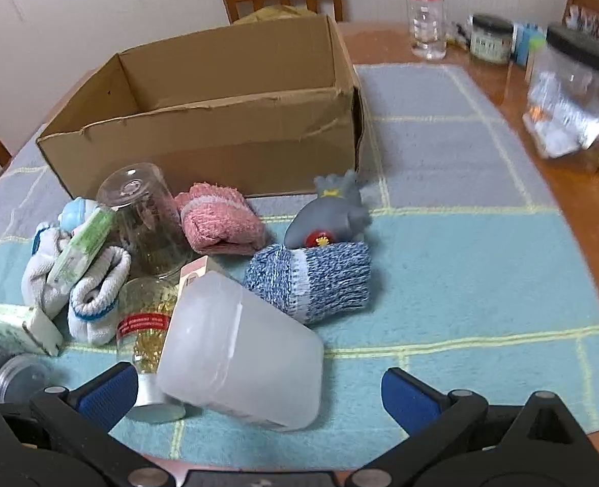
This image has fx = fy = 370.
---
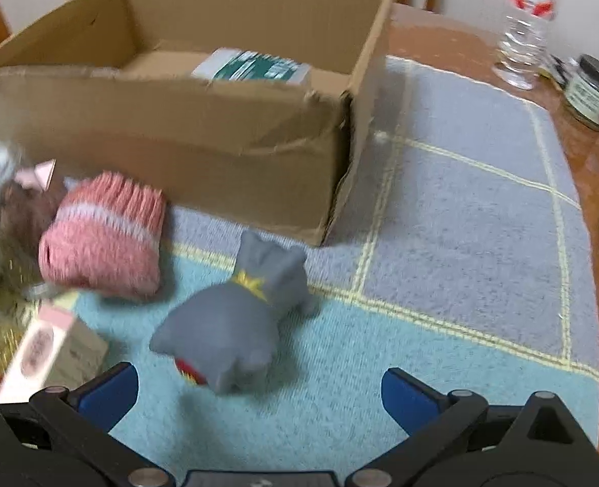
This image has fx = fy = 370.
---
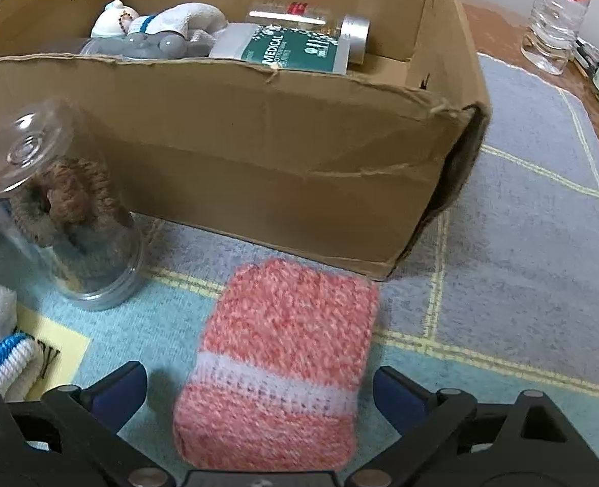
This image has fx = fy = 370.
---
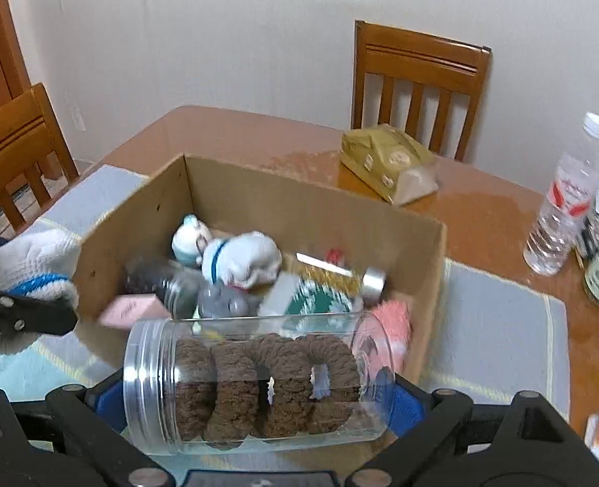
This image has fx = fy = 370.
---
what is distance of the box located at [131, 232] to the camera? about 35.5 cm
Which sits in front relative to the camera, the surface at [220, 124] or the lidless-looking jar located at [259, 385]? the lidless-looking jar located at [259, 385]
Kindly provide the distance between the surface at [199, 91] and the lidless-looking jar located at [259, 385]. about 142.4 cm
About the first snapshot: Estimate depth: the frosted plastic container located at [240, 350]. about 17.0 cm
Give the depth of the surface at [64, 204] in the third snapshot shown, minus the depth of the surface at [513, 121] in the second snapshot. -21.6 cm
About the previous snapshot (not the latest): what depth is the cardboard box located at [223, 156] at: about 12.9 cm
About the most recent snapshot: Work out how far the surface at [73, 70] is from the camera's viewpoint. about 144.1 cm
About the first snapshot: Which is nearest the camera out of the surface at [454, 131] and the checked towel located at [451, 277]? the checked towel located at [451, 277]
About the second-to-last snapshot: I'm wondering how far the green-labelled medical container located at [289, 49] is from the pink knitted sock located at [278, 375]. about 18.8 cm
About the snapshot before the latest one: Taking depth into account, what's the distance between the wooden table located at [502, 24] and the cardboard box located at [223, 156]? about 49.6 cm
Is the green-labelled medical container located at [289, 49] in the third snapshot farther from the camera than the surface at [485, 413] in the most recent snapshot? yes
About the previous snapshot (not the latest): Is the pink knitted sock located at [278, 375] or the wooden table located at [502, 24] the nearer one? the pink knitted sock
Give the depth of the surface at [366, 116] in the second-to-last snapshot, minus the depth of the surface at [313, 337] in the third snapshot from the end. -9.1 cm
